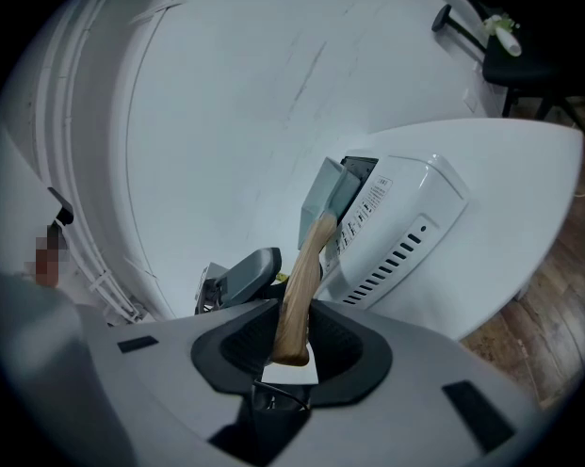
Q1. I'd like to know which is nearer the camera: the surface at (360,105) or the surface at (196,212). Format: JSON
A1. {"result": "surface at (360,105)"}

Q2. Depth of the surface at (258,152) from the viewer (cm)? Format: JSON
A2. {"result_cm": 57.0}

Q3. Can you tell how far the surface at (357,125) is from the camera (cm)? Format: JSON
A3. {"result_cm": 44.7}

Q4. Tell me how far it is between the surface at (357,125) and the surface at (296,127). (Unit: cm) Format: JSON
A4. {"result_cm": 24.3}

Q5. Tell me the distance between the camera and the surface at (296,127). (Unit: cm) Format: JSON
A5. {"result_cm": 49.4}

